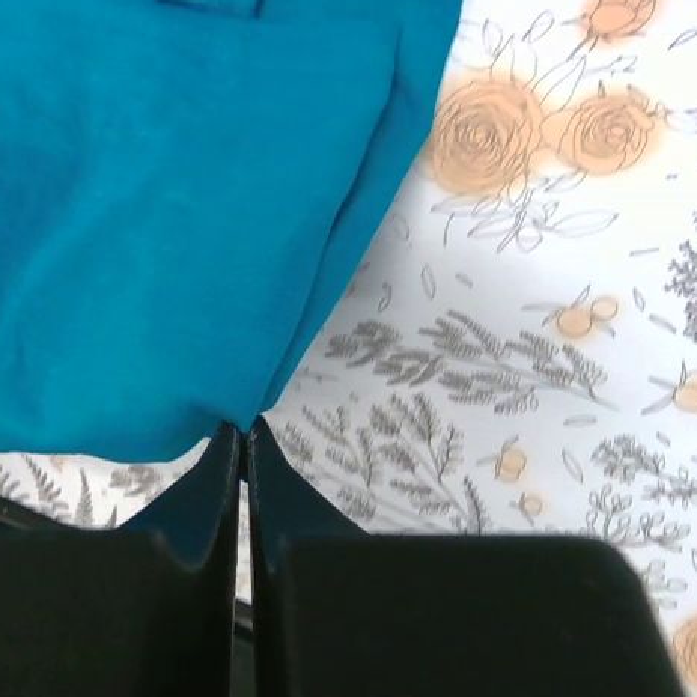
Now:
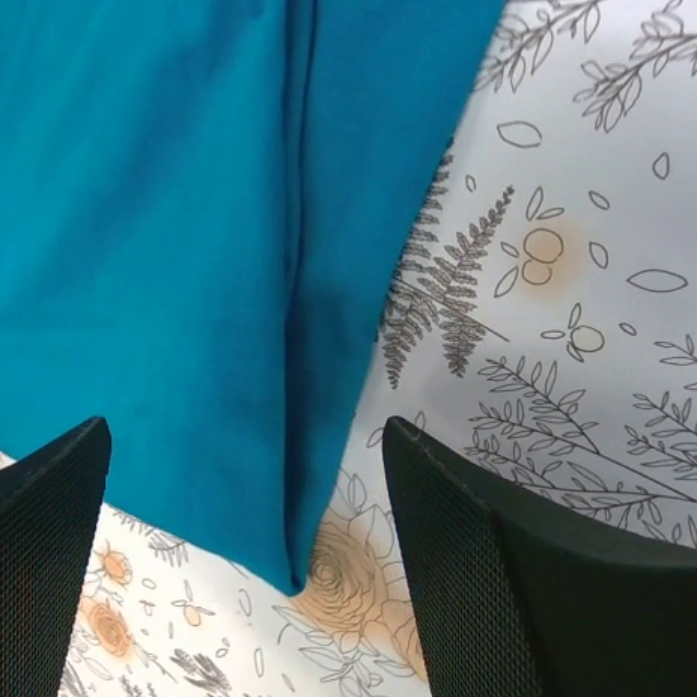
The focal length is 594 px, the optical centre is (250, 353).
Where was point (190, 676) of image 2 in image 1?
[353, 359]
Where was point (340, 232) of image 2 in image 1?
out of view
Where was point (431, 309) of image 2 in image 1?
out of view
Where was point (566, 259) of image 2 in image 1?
out of view
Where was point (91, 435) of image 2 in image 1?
on the gripper
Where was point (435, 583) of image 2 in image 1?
on the gripper
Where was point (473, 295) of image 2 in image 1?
out of view
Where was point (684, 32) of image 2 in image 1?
out of view
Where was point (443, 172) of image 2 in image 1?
out of view
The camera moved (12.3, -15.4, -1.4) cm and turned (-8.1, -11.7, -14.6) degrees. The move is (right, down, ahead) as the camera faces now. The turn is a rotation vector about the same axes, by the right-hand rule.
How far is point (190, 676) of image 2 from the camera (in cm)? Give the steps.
In image 1: (353, 359)
Lens distortion: small
Corrected for the turn = (353, 359) rotated by (8.1, 11.7, 14.6) degrees = (490, 317)
Shift in y = 317 - 676 = -359 px
Pixels from centre = 317 - 353 = -36 px
Depth = (focal length × move down - pixels from centre × move ahead) / shift = (594 × (-15.4) - (-36) × (-1.4)) / (-359) = (-9147.6 - 50.4) / (-359) = -9198 / (-359) = 25.6 cm
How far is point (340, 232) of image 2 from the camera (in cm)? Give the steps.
In image 1: out of view, so can't triangulate
Estimated depth ≈ 16.3 cm
